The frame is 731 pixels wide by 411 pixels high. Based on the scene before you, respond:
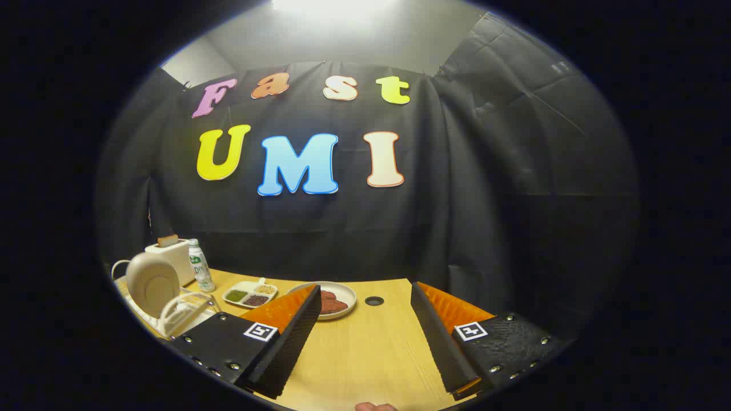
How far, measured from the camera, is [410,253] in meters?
0.801

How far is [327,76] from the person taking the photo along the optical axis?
71.6cm

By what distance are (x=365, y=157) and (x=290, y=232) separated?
1.536ft

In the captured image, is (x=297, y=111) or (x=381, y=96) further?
(x=381, y=96)

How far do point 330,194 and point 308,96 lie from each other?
0.581 metres

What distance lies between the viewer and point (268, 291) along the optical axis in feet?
1.494

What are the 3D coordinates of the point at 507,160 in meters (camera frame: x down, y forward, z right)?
(-0.235, 0.562, 0.534)

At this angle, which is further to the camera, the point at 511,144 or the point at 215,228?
the point at 215,228

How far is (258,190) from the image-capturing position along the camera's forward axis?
26.12 inches

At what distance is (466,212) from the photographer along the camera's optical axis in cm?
72.0

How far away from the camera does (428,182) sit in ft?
2.650

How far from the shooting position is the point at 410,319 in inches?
14.87

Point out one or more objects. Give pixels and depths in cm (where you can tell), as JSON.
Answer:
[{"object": "small bottle", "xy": [200, 265]}, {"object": "cream plate", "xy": [151, 282]}, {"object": "round white plate", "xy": [349, 296], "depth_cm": 47.6}, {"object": "white toaster", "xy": [168, 255]}, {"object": "white dish rack", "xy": [180, 311]}, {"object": "wooden table", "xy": [365, 354]}]

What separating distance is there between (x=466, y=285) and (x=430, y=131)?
0.837 meters

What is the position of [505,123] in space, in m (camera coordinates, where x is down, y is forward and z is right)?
(-0.423, 0.531, 0.555)

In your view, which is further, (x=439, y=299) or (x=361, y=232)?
(x=361, y=232)

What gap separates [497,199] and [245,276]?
3.407 feet

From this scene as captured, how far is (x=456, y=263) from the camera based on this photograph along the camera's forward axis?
73.8 centimetres
